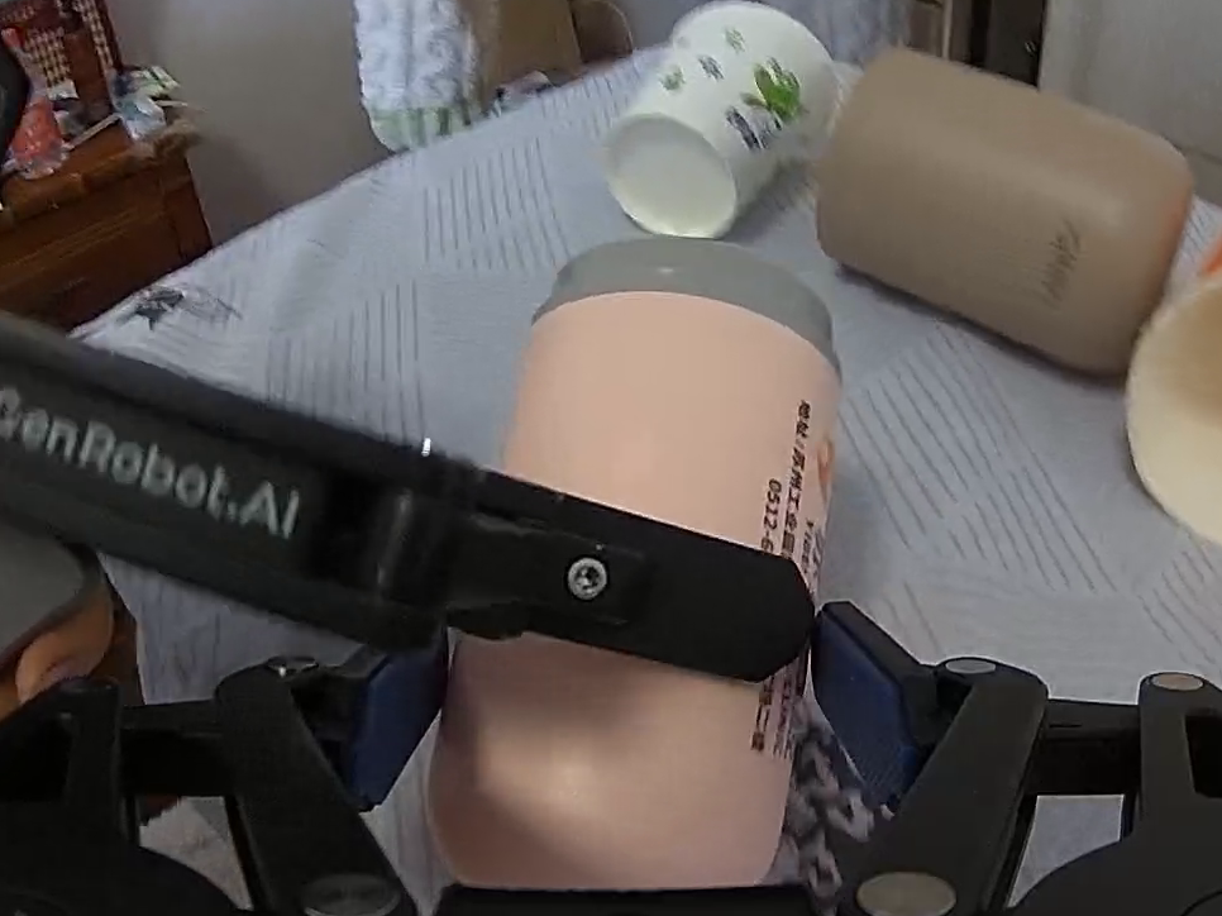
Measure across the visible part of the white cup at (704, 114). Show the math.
True span ≈ 5.7 cm
Edges: (648, 78), (788, 168)
Span in pixels = √((788 − 648)² + (168 − 78)²) = 166 px
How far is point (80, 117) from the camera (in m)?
0.952
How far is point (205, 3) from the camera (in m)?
1.178
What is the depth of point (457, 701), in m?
0.119
